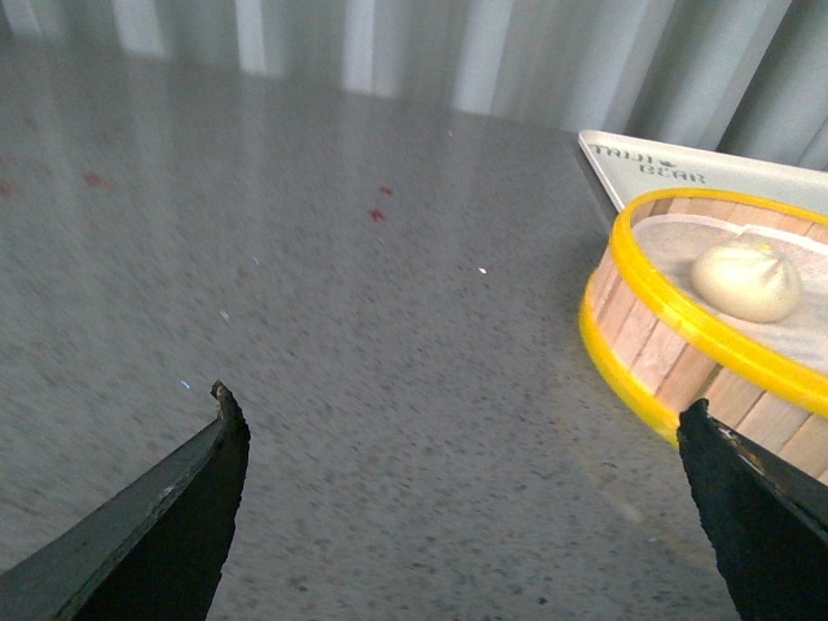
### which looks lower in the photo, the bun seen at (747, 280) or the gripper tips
the gripper tips

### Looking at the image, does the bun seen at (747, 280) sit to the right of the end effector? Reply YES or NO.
YES

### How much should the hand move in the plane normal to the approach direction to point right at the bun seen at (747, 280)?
18 centimeters to the right / 6 centimeters down

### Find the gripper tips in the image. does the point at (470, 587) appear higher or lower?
lower

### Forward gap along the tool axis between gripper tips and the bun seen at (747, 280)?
19 centimeters

